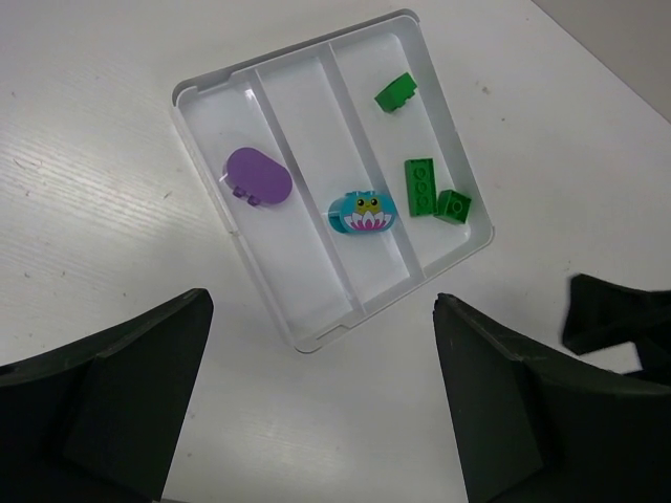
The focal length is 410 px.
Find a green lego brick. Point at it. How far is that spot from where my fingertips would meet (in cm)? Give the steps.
Where the fingertips would meet: pixel (318, 301), depth ≈ 14.9 cm
Green lego brick: pixel (420, 178), depth ≈ 46.3 cm
Forward = object depth - fingertip depth = 46.3 - 14.9 = 31.4 cm
Right of the fingertips ≈ 10.2 cm
Down from the fingertips ≈ -10.3 cm
Distance = sqrt(forward^2 + right^2 + down^2) = sqrt(31.4^2 + 10.2^2 + (-10.3)^2) = 34.6 cm
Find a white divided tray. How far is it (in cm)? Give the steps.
Position in the image: (297, 104)
Edge pixels: (289, 49), (382, 307)
Size in pixels = sqrt((382 - 289)^2 + (307 - 49)^2) = 274 px
Physical size ≈ 27.2 cm
Depth = focal length * physical size / size in pixels = 410 * 27.2 / 274 = 40.7 cm
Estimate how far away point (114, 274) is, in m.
0.37
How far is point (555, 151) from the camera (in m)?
0.56
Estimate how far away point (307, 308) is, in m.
0.43
